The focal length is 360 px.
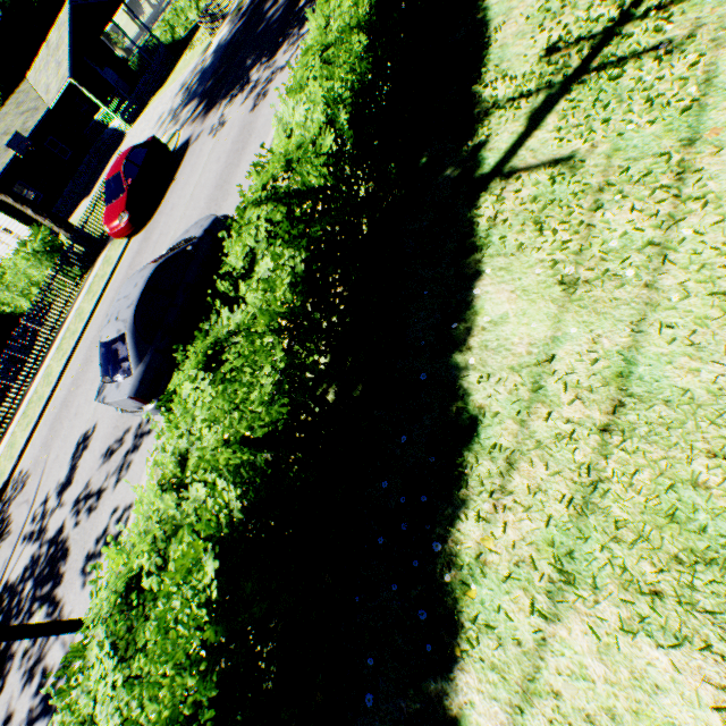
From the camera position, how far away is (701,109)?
3871 millimetres

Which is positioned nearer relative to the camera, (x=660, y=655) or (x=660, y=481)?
(x=660, y=655)

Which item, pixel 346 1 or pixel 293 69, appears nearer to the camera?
pixel 293 69

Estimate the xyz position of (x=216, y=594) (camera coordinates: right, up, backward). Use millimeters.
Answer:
(-1084, -1711, -2678)

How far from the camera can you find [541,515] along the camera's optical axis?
3.22 meters

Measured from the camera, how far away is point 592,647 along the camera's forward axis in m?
2.71

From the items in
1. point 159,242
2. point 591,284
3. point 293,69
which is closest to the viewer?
point 591,284

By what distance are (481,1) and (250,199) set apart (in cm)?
687

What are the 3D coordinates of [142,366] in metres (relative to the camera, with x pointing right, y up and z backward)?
(-4.02, -0.07, -6.61)

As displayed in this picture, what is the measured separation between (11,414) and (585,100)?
20.4m

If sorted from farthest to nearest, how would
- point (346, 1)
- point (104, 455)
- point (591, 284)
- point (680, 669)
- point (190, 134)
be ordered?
point (190, 134), point (104, 455), point (346, 1), point (591, 284), point (680, 669)

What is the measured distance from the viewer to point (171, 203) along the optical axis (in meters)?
14.1

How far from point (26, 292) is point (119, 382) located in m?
19.3

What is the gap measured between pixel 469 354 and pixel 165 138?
75.2 ft

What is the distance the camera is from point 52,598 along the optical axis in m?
7.35

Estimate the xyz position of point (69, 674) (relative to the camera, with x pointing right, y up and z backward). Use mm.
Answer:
(-2286, -2428, -2830)

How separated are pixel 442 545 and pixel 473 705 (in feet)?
3.86

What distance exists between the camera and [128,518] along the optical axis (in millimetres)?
6961

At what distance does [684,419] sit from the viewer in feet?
9.63

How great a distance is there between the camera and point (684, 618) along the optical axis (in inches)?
98.9

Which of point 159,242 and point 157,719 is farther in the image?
point 159,242

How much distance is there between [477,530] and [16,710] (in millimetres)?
9168

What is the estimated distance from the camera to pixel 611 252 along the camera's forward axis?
3.80 m
